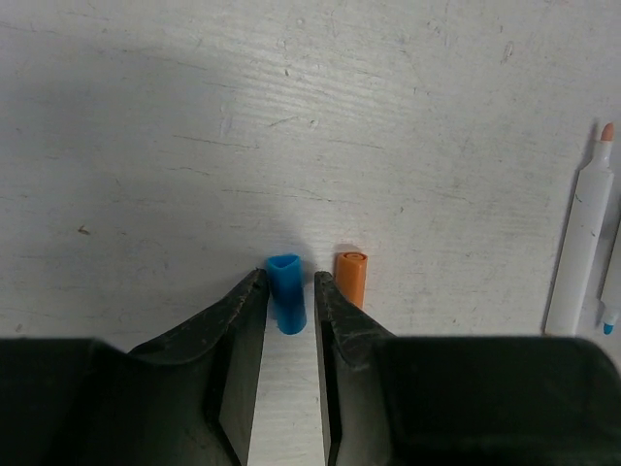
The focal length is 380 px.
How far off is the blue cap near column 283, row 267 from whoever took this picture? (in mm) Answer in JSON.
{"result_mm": 143}
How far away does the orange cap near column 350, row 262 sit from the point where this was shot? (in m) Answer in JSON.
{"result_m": 0.15}
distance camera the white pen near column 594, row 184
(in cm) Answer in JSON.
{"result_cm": 17}
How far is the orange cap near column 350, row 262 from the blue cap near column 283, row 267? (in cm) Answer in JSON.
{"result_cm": 3}
